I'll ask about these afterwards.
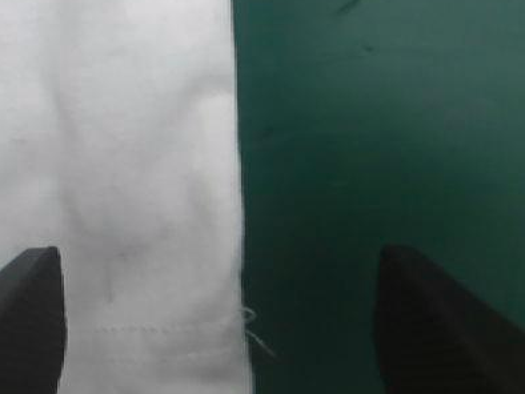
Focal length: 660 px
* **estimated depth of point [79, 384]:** 146 millimetres
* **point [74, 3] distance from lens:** 123 millimetres
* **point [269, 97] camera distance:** 134 millimetres
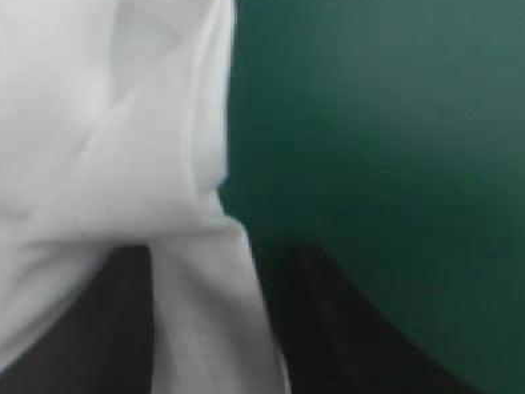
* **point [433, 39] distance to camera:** 115 millimetres
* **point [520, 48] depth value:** 116 millimetres
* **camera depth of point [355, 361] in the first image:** 152 millimetres
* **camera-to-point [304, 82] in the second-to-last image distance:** 134 millimetres
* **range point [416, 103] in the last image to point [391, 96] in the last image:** 5 millimetres
